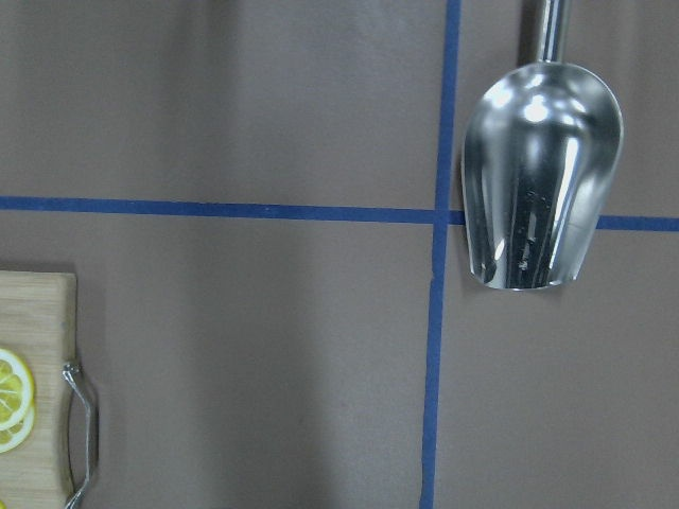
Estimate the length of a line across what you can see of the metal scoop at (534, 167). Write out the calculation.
Actual span ≈ 15.6 cm
Edge pixels: (492, 288), (571, 64)
Span in the image = √((571 - 492)² + (288 - 64)²) = 238 px
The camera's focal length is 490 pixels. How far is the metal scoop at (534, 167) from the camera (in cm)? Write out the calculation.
Distance = focal length · actual span / span in the image = 490 · 15.6 / 238 = 32.1 cm
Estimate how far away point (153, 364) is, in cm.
36.4
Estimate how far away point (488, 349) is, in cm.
35.3
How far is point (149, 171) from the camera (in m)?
0.36
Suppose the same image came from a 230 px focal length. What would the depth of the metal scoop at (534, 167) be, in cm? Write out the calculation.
Distance = focal length · actual span / span in the image = 230 · 15.6 / 238 = 15.1 cm
